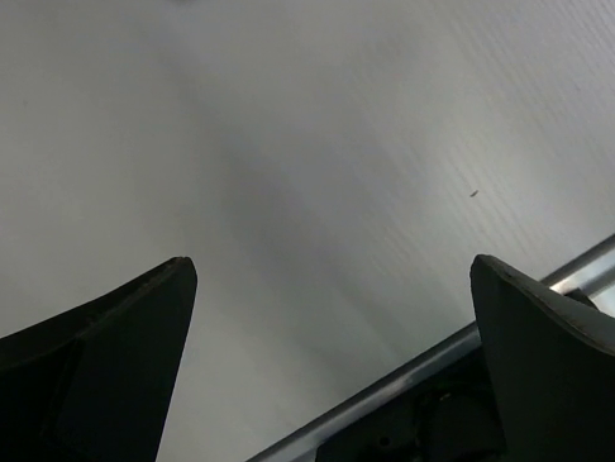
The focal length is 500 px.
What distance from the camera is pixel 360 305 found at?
296mm

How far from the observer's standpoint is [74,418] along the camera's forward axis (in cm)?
8.5

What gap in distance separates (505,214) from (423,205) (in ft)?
0.149

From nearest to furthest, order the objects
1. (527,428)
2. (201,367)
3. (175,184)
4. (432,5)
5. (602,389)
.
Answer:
(602,389), (527,428), (432,5), (175,184), (201,367)

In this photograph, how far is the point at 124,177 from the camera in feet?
0.956

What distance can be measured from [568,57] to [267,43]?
155mm

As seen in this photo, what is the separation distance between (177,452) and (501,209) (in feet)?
0.872

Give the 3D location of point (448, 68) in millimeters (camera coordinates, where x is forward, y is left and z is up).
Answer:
(250, -73, 84)

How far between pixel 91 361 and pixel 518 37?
9.51 inches

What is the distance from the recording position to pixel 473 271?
146mm

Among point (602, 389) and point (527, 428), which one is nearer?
point (602, 389)

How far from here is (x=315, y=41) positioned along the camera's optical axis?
0.834 feet

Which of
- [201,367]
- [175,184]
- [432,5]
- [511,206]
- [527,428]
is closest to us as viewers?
[527,428]

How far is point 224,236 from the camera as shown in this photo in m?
0.294

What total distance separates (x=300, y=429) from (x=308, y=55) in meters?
0.236

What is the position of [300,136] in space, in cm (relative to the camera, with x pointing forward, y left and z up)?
(27.0, 0.4, 5.2)

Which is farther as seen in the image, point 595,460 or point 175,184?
point 175,184

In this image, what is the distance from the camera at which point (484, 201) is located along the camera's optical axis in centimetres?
26.8

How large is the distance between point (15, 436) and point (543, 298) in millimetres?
97

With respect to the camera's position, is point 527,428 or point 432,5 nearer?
point 527,428

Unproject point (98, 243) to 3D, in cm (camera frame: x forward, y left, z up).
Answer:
(30.6, 12.7, -0.7)

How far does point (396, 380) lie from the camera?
1.006ft

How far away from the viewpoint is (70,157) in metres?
0.292
